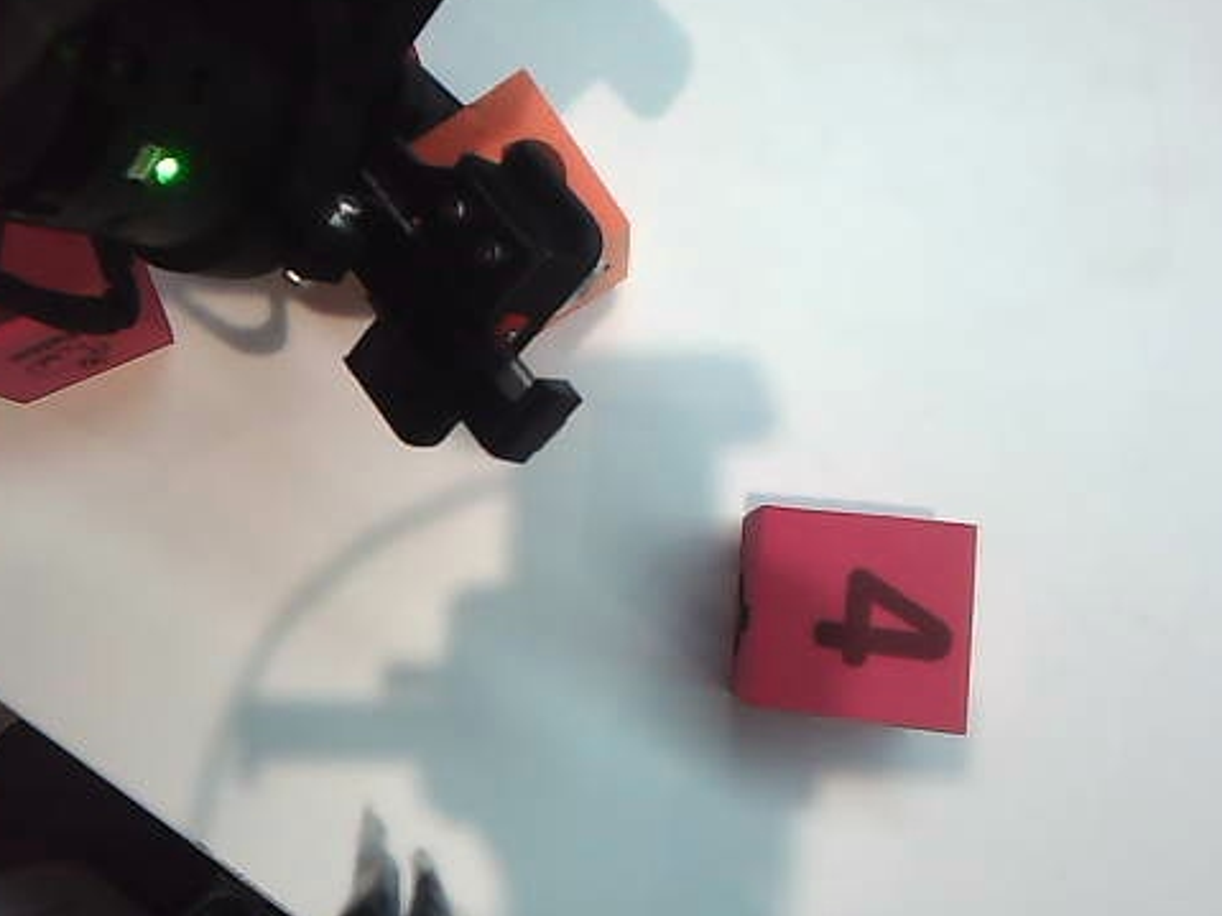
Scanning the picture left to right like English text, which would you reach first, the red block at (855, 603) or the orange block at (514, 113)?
The orange block.
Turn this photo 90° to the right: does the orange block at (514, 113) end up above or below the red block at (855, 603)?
Above.
